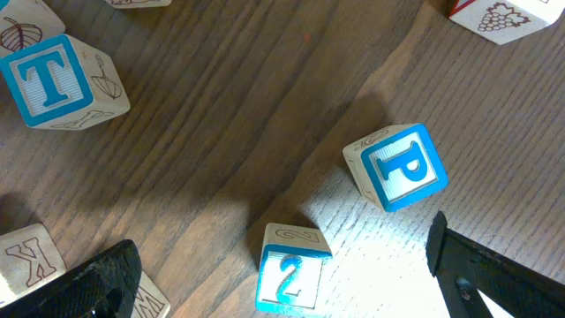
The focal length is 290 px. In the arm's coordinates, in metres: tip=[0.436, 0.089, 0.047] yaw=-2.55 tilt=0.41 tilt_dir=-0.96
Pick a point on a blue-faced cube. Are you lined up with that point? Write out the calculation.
Blue-faced cube: pixel (295, 255)
Spot straight below the gripper: (280, 238)
Gap right in the image ≈ 0.006 m
Gap up in the image ≈ -0.007 m
Image right, in the arm's axes = (cos(yaw), sin(yaw)) = (cos(-2.55), sin(-2.55)) = (-0.830, -0.558)
Image up, in the arm's axes = (-sin(yaw), cos(yaw)) = (0.558, -0.830)
Move = gap right × image right + gap up × image up = 0.006 × (-0.830, -0.558) + (-0.007) × (0.558, -0.830) = (-0.009, 0.002) m
Goal = tip + move = (0.436, 0.089) + (-0.009, 0.002) = (0.427, 0.091) m
Length of the move = √((-0.009)² + 0.002²) = 0.009 m
Lined up (within 0.02 m)? 0.009 < 0.02, so yes
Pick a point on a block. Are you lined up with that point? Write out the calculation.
Block: pixel (65, 87)
Spot straight below the gripper: (280, 238)
Gap right in the image ≈ -0.086 m
Gap up in the image ≈ 0.062 m
Image right, in the arm's axes = (cos(yaw), sin(yaw)) = (cos(-2.55), sin(-2.55)) = (-0.830, -0.558)
Image up, in the arm's axes = (-sin(yaw), cos(yaw)) = (0.558, -0.830)
Move = gap right × image right + gap up × image up = -0.086 × (-0.830, -0.558) + 0.062 × (0.558, -0.830) = (0.106, -0.003) m
Goal = tip + move = (0.436, 0.089) + (0.106, -0.003) = (0.542, 0.086) m
Length of the move = √(0.106² + (-0.003)²) = 0.106 m
Lined up (within 0.02 m)? 0.106 ≥ 0.02, so no
